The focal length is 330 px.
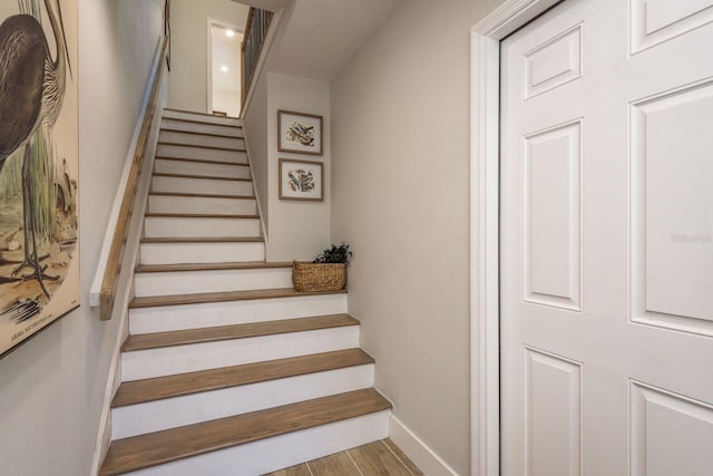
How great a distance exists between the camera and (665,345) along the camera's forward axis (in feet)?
2.78

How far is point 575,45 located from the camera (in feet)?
3.43

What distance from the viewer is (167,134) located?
3.67 meters

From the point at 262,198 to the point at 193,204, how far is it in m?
0.60

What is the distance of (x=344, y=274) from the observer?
249 centimetres

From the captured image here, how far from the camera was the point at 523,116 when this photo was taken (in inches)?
47.9

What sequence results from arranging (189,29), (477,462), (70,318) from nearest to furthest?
1. (70,318)
2. (477,462)
3. (189,29)

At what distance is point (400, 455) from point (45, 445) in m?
1.50

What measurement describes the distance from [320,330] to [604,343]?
1.56 metres

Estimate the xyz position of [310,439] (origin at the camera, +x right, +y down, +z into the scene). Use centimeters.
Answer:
(-24, 103, 171)

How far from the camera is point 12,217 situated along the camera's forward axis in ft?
2.14

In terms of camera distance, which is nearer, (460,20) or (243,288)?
(460,20)

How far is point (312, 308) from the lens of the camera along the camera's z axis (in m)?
2.38

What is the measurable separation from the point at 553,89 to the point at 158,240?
2.54m

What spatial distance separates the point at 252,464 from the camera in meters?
1.60

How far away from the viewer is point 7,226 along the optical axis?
634mm

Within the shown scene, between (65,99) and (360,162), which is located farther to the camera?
(360,162)

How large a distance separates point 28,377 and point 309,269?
1651mm

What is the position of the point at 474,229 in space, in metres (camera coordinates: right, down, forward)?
(0.46, -0.04, 1.31)

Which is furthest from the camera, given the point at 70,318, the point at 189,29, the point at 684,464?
the point at 189,29

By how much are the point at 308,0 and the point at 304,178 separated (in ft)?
4.09

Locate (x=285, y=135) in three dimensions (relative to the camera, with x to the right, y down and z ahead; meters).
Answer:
(-0.57, -0.83, 2.68)

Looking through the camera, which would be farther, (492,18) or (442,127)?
(442,127)
